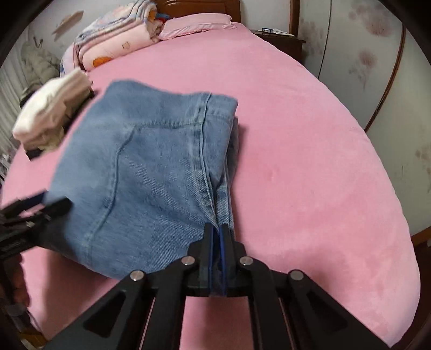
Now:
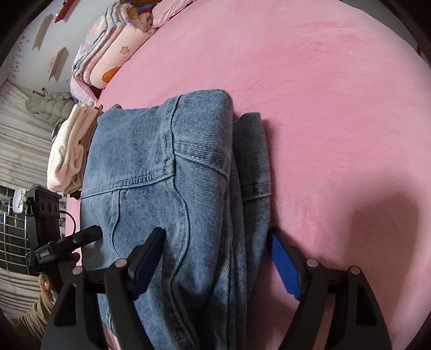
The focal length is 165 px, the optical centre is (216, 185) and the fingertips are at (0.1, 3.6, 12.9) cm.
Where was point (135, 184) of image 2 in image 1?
[156, 124]
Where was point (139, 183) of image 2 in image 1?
[161, 124]
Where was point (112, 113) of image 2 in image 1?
[135, 82]
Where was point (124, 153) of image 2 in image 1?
[148, 106]
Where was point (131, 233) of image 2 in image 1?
[142, 150]
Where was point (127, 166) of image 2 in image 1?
[147, 114]
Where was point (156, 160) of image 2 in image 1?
[187, 115]
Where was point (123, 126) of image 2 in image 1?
[148, 93]
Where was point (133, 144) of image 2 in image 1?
[159, 104]
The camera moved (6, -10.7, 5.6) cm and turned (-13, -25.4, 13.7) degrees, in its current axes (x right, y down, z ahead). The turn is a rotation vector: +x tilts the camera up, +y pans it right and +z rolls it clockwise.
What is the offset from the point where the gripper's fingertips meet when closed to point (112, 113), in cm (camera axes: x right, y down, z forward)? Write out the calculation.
In image 1: (135, 82)
Lens distortion: too large to triangulate
Estimated depth: about 18.2 cm
Right of the camera: about -14.6 cm
Down from the camera: about -10.2 cm
From the fingertips = (right, down, depth) - fingertips = (-14.6, -10.2, 18.2) - (0.1, 3.6, 12.9) = (-14.7, -13.8, 5.3) cm
Between the fingers? no
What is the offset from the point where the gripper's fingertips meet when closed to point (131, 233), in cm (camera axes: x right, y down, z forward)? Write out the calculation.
In image 1: (142, 150)
Lens distortion: too large to triangulate
Estimated depth: about 11.8 cm
Right of the camera: about -6.9 cm
Down from the camera: about 3.9 cm
From the fingertips = (right, down, depth) - fingertips = (-6.9, 3.9, 11.8) - (0.1, 3.6, 12.9) = (-7.0, 0.3, -1.1) cm
Between the fingers? no
